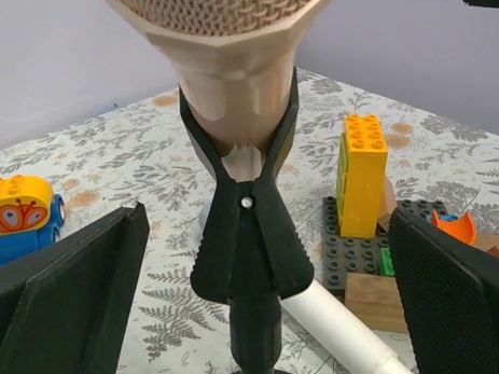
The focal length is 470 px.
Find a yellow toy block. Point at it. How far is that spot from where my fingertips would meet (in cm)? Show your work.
Where the fingertips would meet: pixel (262, 212), depth: about 14.9 cm
Yellow toy block: pixel (11, 210), depth: about 39.3 cm
Forward = object depth - fingertip depth = 39.3 - 14.9 = 24.4 cm
Right of the fingertips: about -21.8 cm
Down from the fingertips: about 3.0 cm
Straight-line distance = sqrt(forward^2 + right^2 + down^2) = sqrt(24.4^2 + (-21.8)^2 + 3.0^2) = 32.9 cm
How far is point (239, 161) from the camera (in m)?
0.15
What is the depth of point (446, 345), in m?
0.10
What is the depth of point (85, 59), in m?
0.65
